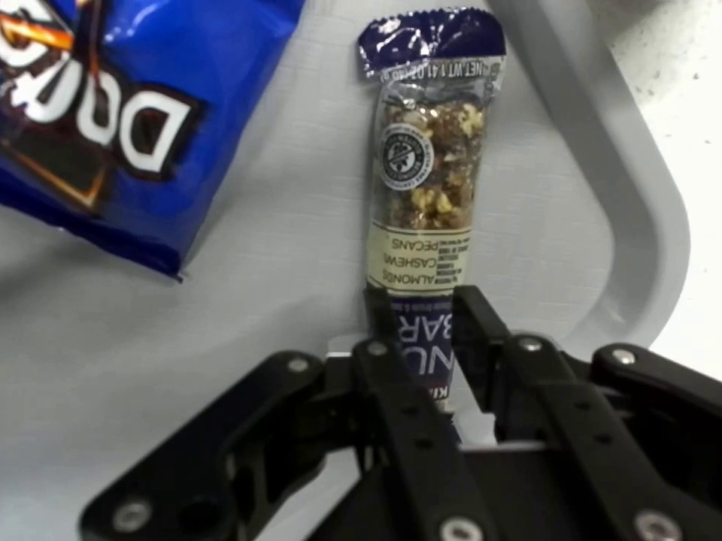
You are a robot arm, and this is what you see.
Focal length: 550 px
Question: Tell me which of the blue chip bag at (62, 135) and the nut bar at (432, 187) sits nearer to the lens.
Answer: blue chip bag

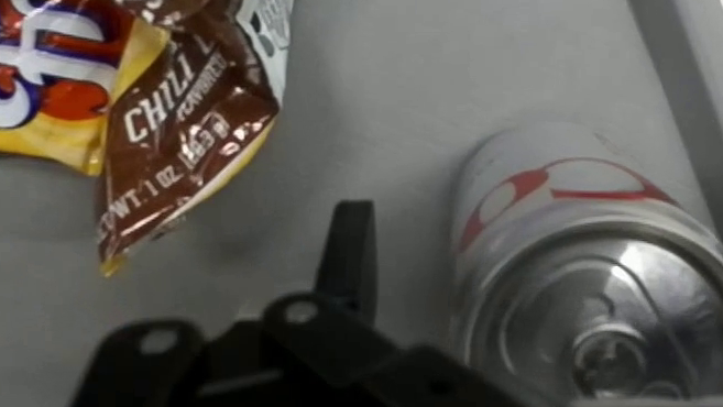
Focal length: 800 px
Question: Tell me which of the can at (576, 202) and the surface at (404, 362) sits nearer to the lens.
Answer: surface at (404, 362)

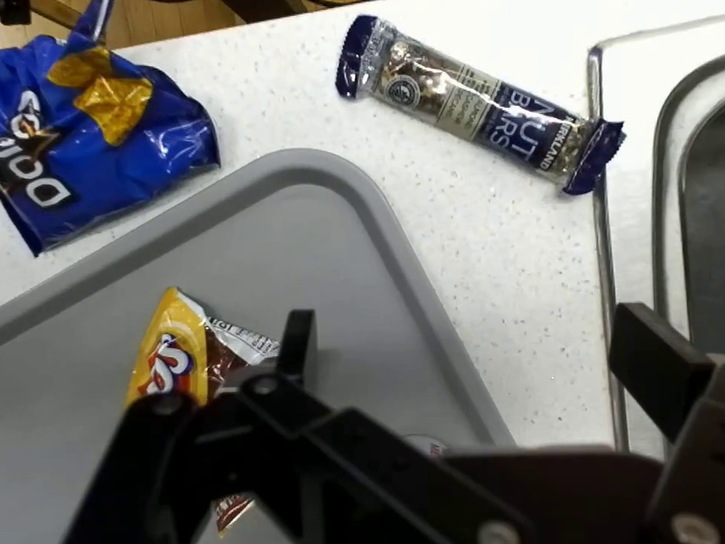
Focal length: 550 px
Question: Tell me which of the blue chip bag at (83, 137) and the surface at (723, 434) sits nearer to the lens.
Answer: surface at (723, 434)

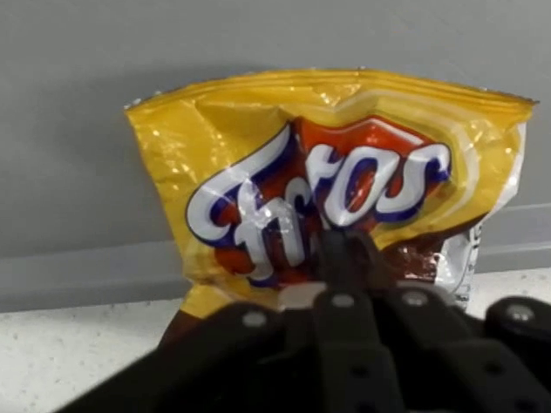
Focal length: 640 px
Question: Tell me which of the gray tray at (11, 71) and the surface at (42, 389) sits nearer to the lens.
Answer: gray tray at (11, 71)

